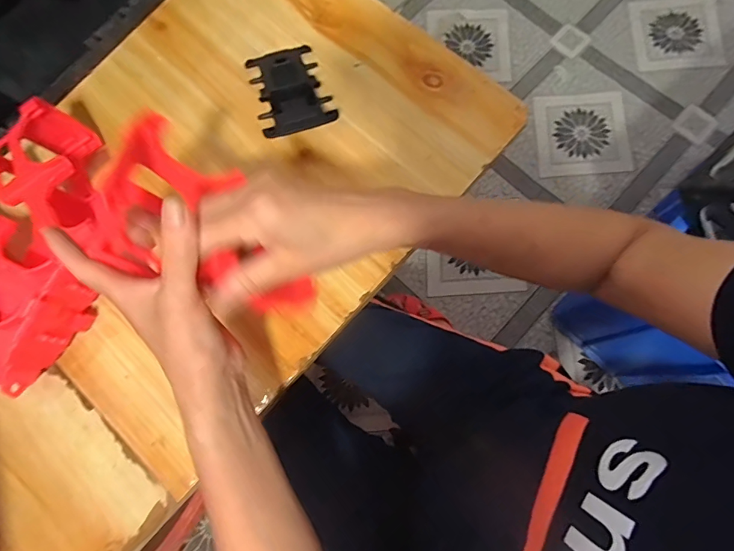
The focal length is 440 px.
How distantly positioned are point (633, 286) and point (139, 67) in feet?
1.750

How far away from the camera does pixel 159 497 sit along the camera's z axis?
369mm

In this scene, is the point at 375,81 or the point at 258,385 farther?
the point at 375,81

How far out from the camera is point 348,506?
0.462 m

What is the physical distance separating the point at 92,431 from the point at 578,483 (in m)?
0.391

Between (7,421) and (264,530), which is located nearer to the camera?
(264,530)

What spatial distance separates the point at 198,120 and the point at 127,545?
16.33 inches

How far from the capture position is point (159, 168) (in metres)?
0.298

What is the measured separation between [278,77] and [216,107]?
7.8 cm

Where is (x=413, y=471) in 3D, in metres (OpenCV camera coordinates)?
(0.050, 0.215, 0.485)

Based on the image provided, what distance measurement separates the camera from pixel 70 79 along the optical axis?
45.9 centimetres

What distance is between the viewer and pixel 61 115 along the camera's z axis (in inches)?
15.94

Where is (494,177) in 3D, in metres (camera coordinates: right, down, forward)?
(0.297, -0.232, 1.050)

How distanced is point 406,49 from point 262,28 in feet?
0.551

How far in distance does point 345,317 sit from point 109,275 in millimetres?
207

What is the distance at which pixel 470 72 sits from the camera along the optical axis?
0.487 meters

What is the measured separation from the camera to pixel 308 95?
0.437 meters

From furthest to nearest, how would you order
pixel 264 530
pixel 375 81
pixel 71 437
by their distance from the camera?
pixel 375 81, pixel 71 437, pixel 264 530

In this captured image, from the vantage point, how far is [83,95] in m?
0.472

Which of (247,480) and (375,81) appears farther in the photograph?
(375,81)

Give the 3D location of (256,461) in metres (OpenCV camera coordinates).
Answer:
(-0.074, 0.124, 0.287)

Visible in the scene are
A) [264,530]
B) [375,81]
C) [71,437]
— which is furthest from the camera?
[375,81]

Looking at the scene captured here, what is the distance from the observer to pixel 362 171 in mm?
456
